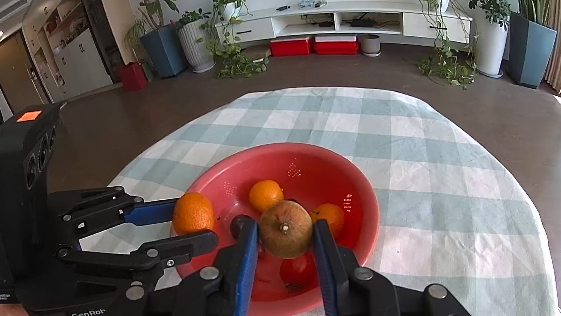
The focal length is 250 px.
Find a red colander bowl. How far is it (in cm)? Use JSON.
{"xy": [311, 175], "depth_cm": 28.6}
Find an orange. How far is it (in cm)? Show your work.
Position in the image: (266, 192)
Edges: (250, 202), (279, 185)
Span in pixels = √((279 - 250)² + (202 - 185)²) = 34 px
Actual span ≈ 3.7 cm
Distance = focal length × actual span / span in pixels = 250 × 3.7 / 34 = 27.2 cm
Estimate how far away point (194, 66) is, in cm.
220.7
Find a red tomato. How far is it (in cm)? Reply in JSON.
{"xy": [298, 271], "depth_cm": 20.5}
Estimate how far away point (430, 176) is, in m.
0.283
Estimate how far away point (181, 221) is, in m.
0.161
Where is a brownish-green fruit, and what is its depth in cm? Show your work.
Position in the image: (284, 225)
Edges: (285, 200), (285, 258)
Span in pixels = 258 - 200 = 58 px
Actual span ≈ 2.7 cm
Distance = focal length × actual span / span in pixels = 250 × 2.7 / 58 = 11.6 cm
